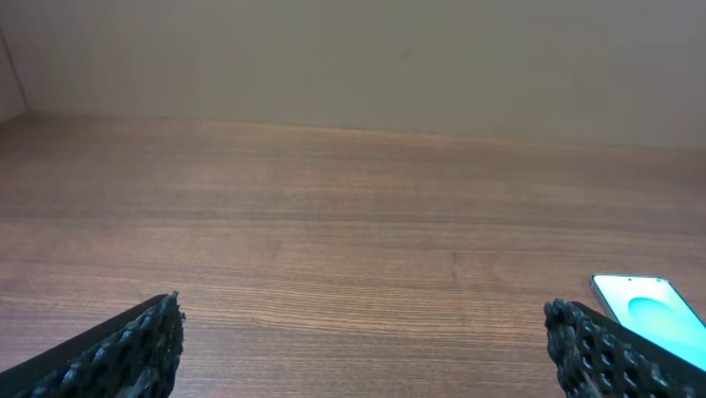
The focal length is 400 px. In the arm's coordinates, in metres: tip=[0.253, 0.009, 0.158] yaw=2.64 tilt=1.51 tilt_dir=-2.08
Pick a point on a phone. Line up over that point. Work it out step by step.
Phone: at (640, 299)
Going straight down, the gripper lands: below the picture
Gap right in the picture ~ 0.237 m
Gap up in the picture ~ 0.173 m
Picture right, in the arm's axes = (cos(yaw), sin(yaw)) = (cos(2.64), sin(2.64)) = (-0.877, 0.481)
Picture up, in the arm's axes = (-sin(yaw), cos(yaw)) = (-0.481, -0.877)
Move = gap right * picture right + gap up * picture up = 0.237 * (-0.877, 0.481) + 0.173 * (-0.481, -0.877) = (-0.291, -0.038) m
New position = tip + move = (0.253, 0.009) + (-0.291, -0.038) = (-0.038, -0.029) m
Distance to move = sqrt((-0.291)**2 + (-0.038)**2) = 0.293 m
Lined up to begin with (within 0.02 m)? 0.293 >= 0.02, so no
